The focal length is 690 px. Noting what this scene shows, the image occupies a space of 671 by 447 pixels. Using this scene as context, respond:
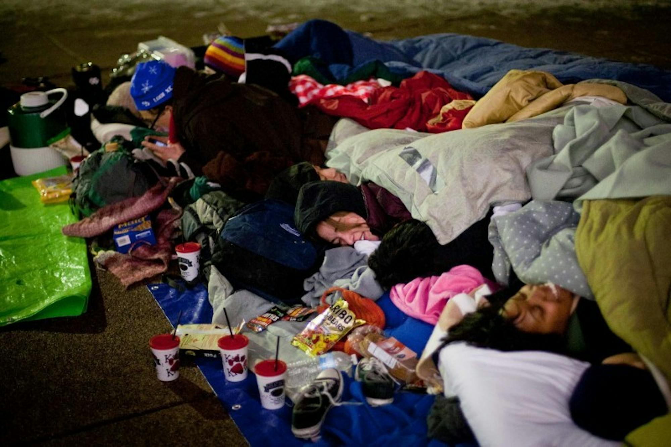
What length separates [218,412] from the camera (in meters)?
2.08

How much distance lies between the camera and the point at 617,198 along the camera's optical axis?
2.01 meters

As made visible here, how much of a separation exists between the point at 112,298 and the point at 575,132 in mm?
1837

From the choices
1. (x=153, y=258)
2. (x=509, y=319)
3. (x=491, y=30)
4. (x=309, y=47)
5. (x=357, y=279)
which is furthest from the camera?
(x=491, y=30)

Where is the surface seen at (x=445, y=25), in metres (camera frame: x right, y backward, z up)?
(1.08, -6.79, 1.94)

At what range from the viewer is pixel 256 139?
3201 millimetres

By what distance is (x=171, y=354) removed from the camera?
2.17 metres

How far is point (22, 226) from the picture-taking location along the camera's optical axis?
327 centimetres

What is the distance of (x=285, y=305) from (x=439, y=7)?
5.99 meters

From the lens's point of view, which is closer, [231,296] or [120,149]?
[231,296]

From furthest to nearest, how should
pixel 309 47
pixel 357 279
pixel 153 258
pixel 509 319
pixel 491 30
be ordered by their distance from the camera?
pixel 491 30, pixel 309 47, pixel 153 258, pixel 357 279, pixel 509 319

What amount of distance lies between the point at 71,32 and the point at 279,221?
5176mm

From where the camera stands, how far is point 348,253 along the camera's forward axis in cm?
255

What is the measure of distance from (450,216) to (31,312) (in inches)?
61.8

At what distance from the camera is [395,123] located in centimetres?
317

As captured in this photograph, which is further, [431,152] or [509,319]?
[431,152]

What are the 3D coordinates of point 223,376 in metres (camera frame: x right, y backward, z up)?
(-0.36, -2.24, -0.50)

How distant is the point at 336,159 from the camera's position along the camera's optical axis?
9.91ft

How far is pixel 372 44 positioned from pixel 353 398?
2.66 metres

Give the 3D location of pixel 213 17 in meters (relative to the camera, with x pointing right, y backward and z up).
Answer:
(-1.27, -7.25, 2.15)

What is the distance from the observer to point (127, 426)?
202 cm

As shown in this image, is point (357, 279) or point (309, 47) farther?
point (309, 47)

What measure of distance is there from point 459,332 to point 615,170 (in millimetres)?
716
